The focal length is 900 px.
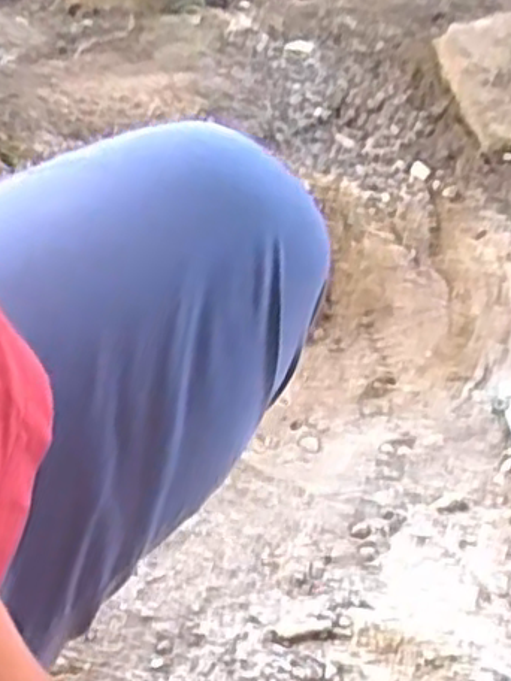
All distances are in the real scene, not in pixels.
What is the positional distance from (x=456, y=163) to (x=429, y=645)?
0.56 m

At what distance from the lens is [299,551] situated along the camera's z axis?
0.74m

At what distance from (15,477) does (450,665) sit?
20.47 inches

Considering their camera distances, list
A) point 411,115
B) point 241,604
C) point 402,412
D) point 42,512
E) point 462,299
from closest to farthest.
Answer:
point 42,512
point 241,604
point 402,412
point 462,299
point 411,115

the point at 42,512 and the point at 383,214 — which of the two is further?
the point at 383,214

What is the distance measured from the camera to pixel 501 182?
1.03 metres

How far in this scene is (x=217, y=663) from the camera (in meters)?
0.67

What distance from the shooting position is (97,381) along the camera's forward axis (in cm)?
35.6

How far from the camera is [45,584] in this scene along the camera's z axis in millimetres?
369

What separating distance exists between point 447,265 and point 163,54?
1.543ft

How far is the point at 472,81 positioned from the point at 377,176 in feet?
0.57

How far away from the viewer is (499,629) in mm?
706

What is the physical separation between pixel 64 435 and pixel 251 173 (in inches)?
5.46

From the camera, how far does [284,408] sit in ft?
2.72

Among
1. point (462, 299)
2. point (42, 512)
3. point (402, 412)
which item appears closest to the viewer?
point (42, 512)

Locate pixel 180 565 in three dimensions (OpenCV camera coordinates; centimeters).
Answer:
(-6.3, 18.7, 72.6)

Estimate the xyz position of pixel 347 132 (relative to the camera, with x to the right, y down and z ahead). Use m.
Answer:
(0.106, -0.239, 1.101)

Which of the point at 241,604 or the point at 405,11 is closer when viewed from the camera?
the point at 241,604

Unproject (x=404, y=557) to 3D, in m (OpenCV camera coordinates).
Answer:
(0.126, 0.183, 0.743)

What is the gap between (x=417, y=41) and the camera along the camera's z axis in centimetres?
118.4

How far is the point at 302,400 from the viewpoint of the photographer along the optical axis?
838mm

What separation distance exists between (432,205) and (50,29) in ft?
2.36

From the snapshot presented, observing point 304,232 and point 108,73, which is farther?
point 108,73
